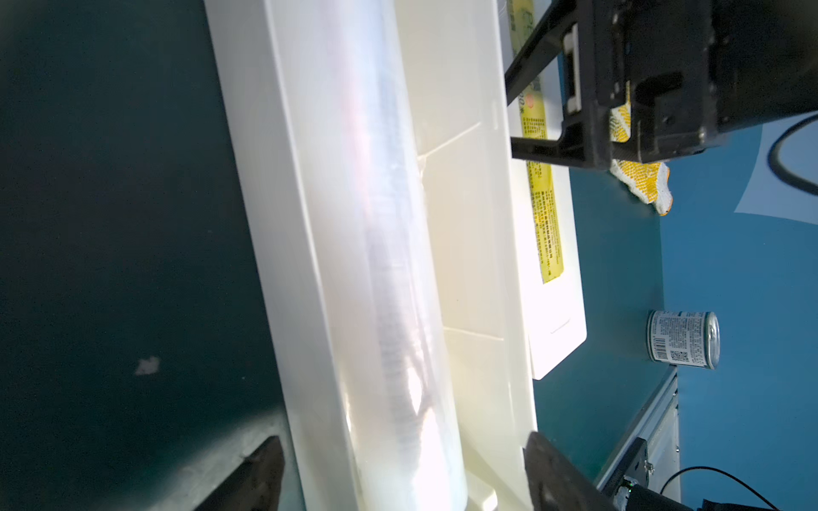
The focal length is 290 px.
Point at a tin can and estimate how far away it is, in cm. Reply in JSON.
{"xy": [682, 338], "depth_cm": 37.9}
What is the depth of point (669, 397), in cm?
48.1
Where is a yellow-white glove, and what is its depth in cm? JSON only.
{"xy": [642, 181], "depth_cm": 36.5}
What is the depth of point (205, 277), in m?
0.108
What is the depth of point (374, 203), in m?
0.089
